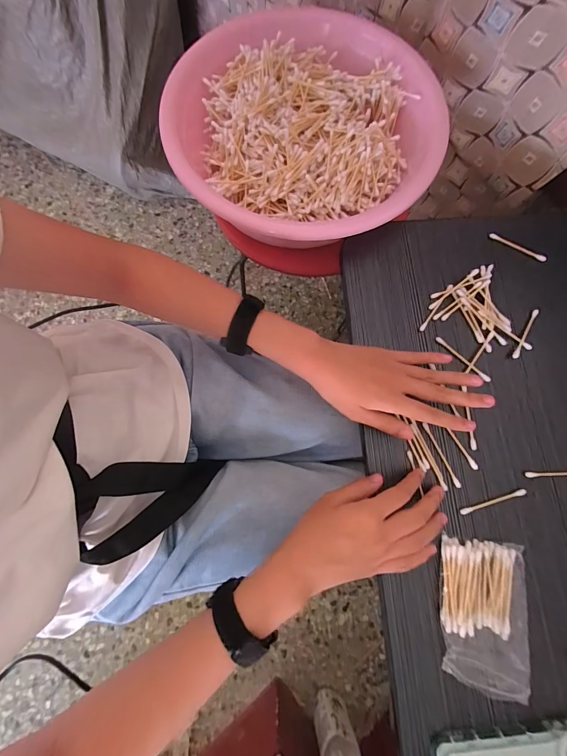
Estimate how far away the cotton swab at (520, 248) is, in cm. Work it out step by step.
Edges: (488, 235), (546, 261)
Actual span ≈ 7.6 cm
Apparent span = √((546 − 488)² + (261 − 235)²) = 64 px
Focal length ≈ 330 px
Distance from the camera = focal length × actual span ÷ apparent span = 330 × 7.6 ÷ 64 = 39.2 cm
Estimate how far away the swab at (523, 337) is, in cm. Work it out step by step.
Edges: (537, 308), (514, 359)
Actual span ≈ 6.2 cm
Apparent span = √((537 − 514)² + (359 − 308)²) = 56 px
Distance from the camera = focal length × actual span ÷ apparent span = 330 × 6.2 ÷ 56 = 36.5 cm
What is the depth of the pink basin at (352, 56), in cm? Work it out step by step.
Edges: (160, 127), (450, 127)
Actual span ≈ 37.8 cm
Apparent span = 450 − 160 = 290 px
Distance from the camera = focal length × actual span ÷ apparent span = 330 × 37.8 ÷ 290 = 43.0 cm
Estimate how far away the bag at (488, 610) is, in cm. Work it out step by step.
Edges: (482, 541), (490, 698)
Actual span ≈ 14.2 cm
Apparent span = √((490 − 482)² + (698 − 541)²) = 157 px
Distance from the camera = focal length × actual span ÷ apparent span = 330 × 14.2 ÷ 157 = 29.8 cm
